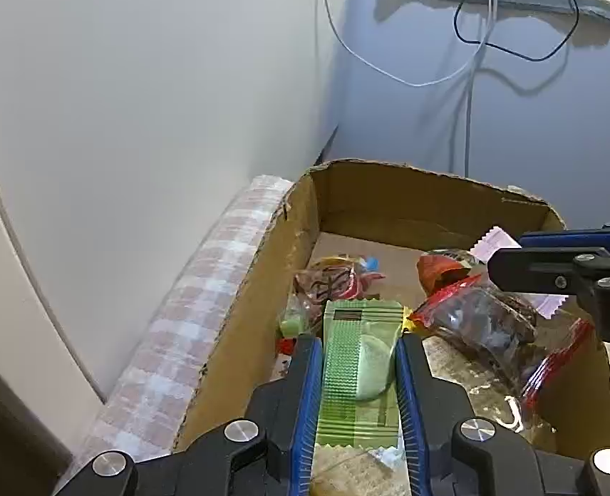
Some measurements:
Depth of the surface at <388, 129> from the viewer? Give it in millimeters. 702 millimeters
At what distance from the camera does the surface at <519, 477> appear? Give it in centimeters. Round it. 6 centimeters
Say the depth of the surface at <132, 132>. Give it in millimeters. 195 millimeters
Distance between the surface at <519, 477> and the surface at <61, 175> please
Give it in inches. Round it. 7 inches
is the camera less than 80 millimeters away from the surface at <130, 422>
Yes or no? No
